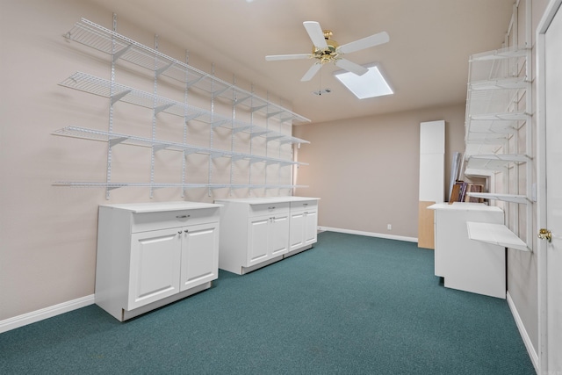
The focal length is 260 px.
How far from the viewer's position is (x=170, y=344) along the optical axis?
1.75 m

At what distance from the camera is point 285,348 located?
1.73 m

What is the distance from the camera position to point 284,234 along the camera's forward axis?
372 cm

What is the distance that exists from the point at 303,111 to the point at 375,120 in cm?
159

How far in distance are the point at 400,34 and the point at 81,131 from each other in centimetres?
311

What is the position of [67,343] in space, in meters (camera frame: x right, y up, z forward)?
(-1.43, -1.05, 1.74)

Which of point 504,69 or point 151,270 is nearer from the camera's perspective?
point 151,270

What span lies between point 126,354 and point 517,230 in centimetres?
305

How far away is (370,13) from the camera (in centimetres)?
237

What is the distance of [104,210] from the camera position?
7.50ft

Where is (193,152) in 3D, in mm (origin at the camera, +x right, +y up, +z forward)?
(-1063, 427, 3152)

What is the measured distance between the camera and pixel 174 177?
302cm

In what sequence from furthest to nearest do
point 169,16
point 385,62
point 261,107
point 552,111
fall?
point 261,107, point 385,62, point 169,16, point 552,111

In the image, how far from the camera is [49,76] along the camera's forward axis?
210 cm

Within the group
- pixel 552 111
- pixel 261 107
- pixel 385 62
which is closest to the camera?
pixel 552 111

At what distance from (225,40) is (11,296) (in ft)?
9.81

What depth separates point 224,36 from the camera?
2.84 m

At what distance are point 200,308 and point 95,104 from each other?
81.2 inches

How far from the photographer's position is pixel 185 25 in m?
2.66

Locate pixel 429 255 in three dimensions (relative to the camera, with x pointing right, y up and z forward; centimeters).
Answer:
(241, -109, 419)

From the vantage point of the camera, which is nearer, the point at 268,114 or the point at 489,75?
the point at 489,75

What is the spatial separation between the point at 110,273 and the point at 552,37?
3.33 metres

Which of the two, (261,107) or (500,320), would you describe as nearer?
(500,320)
